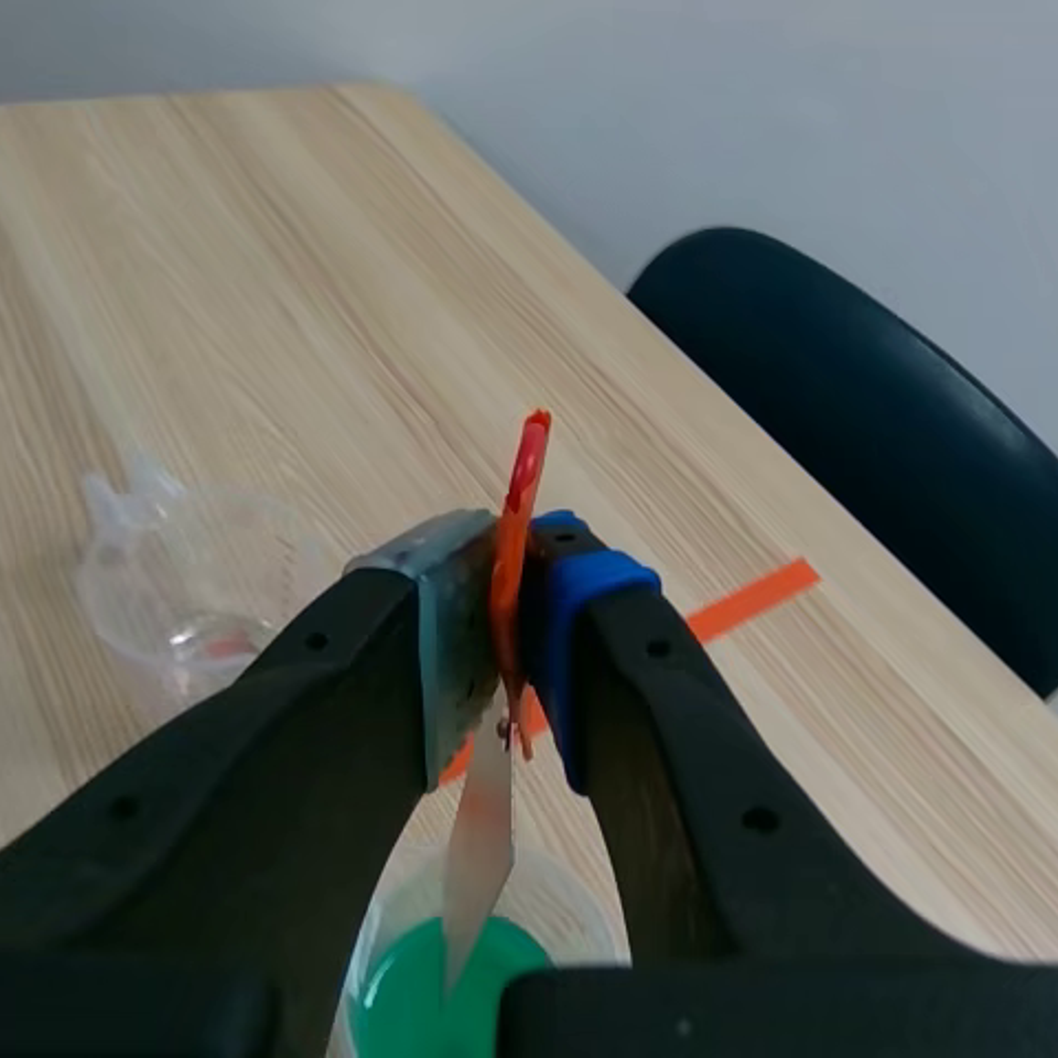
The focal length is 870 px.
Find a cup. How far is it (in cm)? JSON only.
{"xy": [190, 578], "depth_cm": 41.0}
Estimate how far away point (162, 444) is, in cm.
50.0
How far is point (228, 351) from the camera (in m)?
0.561
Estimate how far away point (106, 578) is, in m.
0.356
